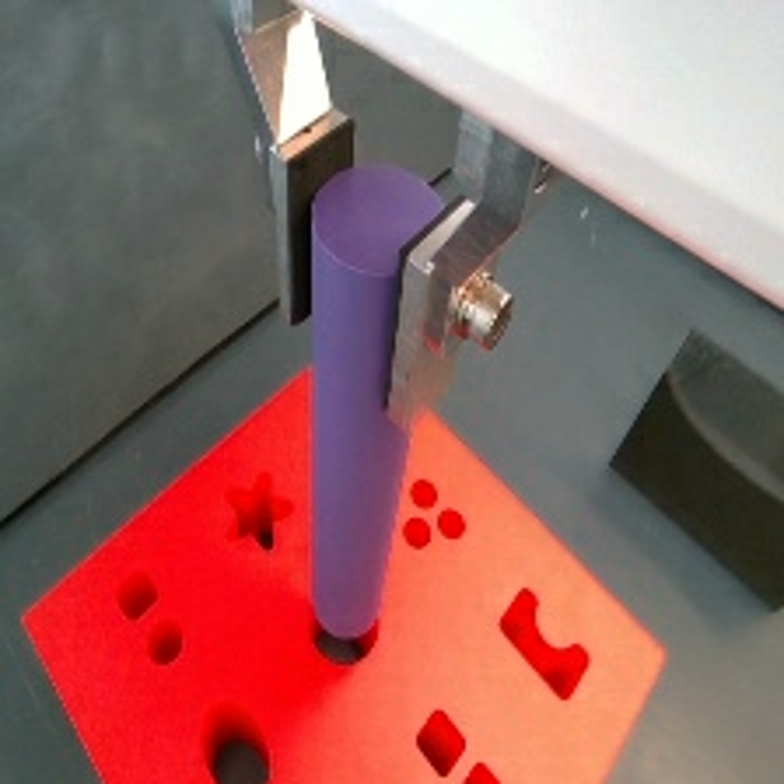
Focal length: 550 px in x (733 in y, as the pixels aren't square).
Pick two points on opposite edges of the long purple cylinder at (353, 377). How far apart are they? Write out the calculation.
Physical span ≈ 16.1 cm
Edges: (321, 622), (382, 164)
Span in the image = sqrt((382 - 321)^2 + (622 - 164)^2) = 462 px
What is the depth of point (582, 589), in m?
0.288
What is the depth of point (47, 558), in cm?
33.4
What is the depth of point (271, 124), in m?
0.131
